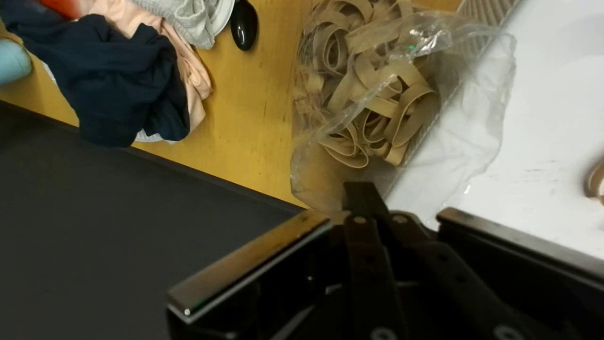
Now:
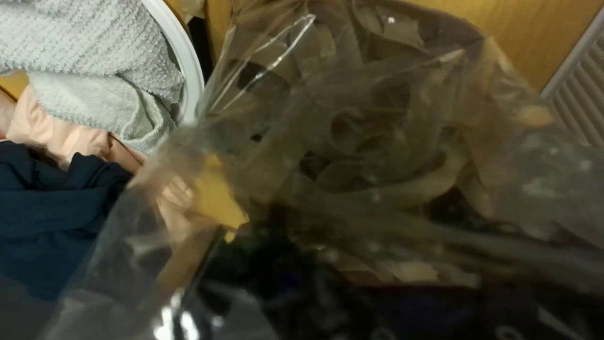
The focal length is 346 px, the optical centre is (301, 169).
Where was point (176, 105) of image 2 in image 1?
[212, 7]
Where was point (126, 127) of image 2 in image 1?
[179, 8]
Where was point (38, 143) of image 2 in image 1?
[111, 20]
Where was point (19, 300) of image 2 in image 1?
[56, 167]
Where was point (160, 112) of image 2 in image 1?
[203, 5]
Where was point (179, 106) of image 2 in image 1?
[214, 8]
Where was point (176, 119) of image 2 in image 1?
[211, 17]
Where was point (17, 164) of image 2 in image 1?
[99, 28]
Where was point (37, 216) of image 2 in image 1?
[110, 58]
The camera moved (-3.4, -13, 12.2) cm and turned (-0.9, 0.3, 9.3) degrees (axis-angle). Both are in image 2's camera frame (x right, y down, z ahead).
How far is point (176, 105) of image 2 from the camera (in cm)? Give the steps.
Same point in image 1: (212, 7)
Lens distortion: small
With the camera's turn undone = (212, 7) rotated by (0.9, -0.3, -9.3) degrees = (184, 17)
Shift in y = 17 - 105 = -88 px
Pixels from centre = 17 - 169 = -152 px
Depth = (focal length * move down - pixels from centre * move ahead) / shift = (346 * (-13) - (-152) * 12.2) / (-88) = (-4498 - (-1854.4)) / (-88) = -2643.6 / (-88) = 30.0 cm
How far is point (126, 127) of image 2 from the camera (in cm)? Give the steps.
Same point in image 1: (179, 8)
Lens distortion: small
With the camera's turn undone = (179, 8) rotated by (0.9, -0.3, -9.3) degrees = (151, 23)
Shift in y = 23 - 127 = -104 px
Pixels from centre = 23 - 169 = -146 px
Depth = (focal length * move down - pixels from centre * move ahead) / shift = (346 * (-13) - (-146) * 12.2) / (-104) = (-4498 - (-1781.2)) / (-104) = -2716.8 / (-104) = 26.1 cm
